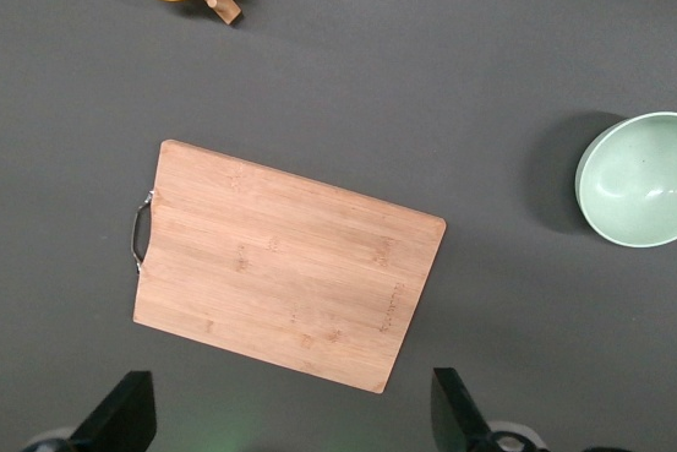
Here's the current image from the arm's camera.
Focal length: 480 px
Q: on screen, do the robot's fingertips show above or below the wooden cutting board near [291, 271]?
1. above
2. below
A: 2
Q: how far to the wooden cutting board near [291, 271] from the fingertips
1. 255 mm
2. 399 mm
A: 2
